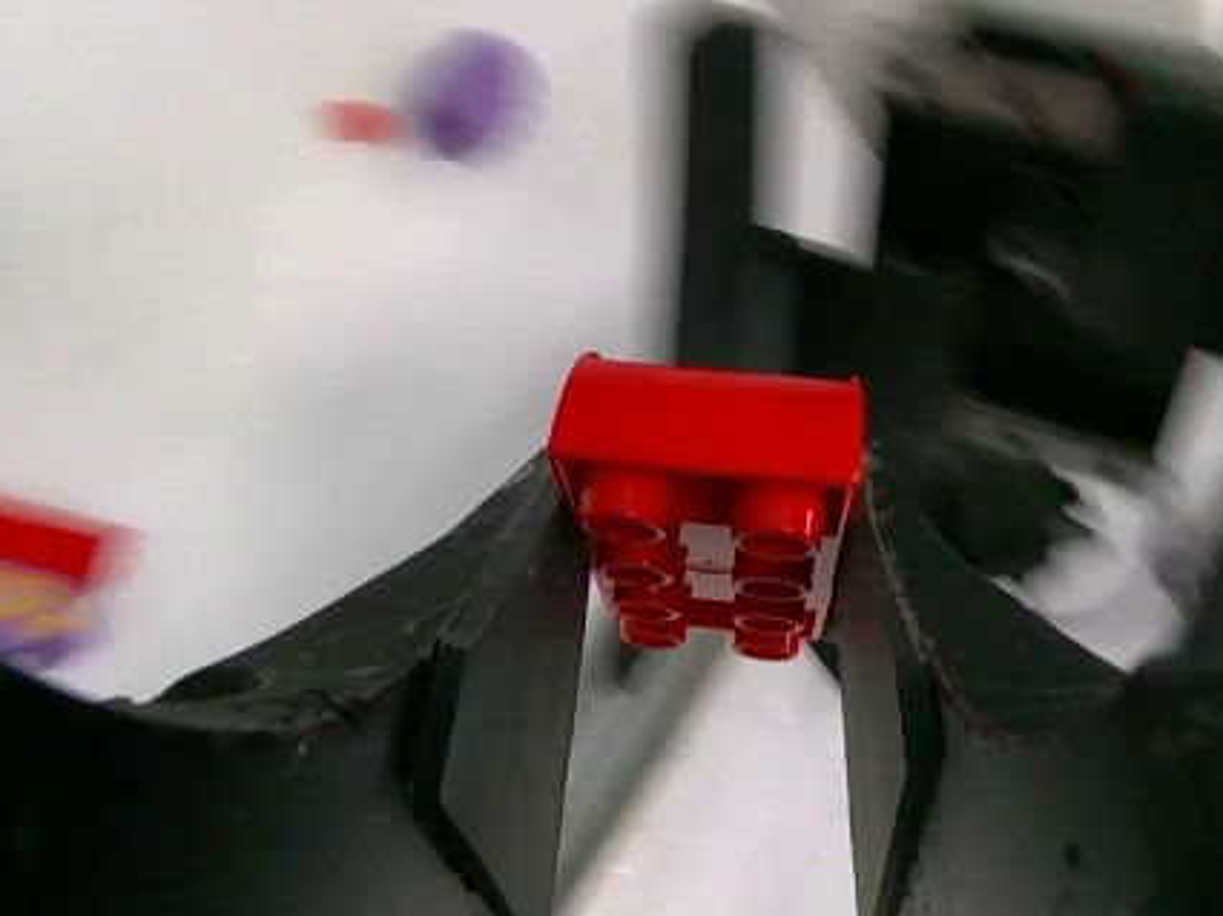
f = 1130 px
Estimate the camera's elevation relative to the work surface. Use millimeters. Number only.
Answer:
419
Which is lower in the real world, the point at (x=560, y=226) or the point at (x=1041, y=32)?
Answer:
point at (x=560, y=226)
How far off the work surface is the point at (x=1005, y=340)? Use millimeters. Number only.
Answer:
308
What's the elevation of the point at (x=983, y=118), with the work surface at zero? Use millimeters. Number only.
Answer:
334
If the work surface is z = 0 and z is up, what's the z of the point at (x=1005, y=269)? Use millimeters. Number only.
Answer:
319
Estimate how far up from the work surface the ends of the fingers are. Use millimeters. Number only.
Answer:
315
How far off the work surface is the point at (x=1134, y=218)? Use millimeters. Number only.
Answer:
350
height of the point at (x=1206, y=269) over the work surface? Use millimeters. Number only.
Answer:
356
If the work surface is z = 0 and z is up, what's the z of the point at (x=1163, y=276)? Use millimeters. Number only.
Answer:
349
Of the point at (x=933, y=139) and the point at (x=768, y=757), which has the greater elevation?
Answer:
point at (x=933, y=139)
